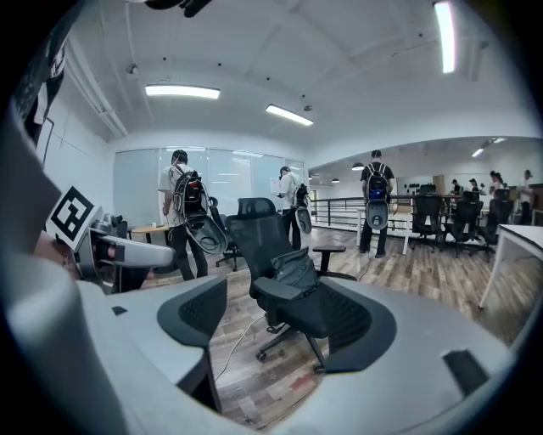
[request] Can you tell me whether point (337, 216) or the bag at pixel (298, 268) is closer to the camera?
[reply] bag at pixel (298, 268)
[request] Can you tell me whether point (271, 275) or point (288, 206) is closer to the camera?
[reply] point (271, 275)
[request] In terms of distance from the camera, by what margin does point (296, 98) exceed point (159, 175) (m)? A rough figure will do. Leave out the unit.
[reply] 0.5
